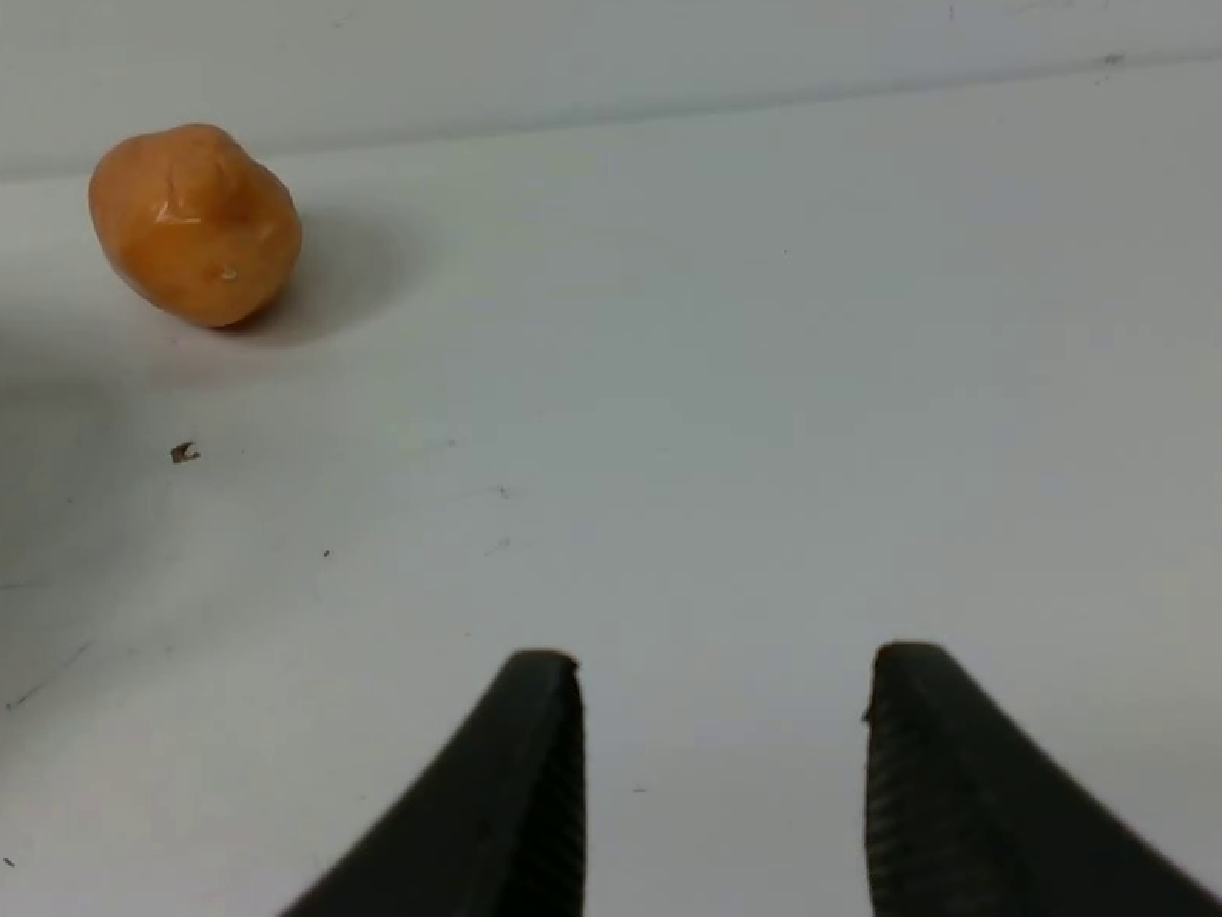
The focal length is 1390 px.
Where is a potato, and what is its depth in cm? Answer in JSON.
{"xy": [195, 216], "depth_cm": 38.9}
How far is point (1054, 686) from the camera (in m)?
0.301
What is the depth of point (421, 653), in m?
0.322
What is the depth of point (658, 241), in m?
0.453
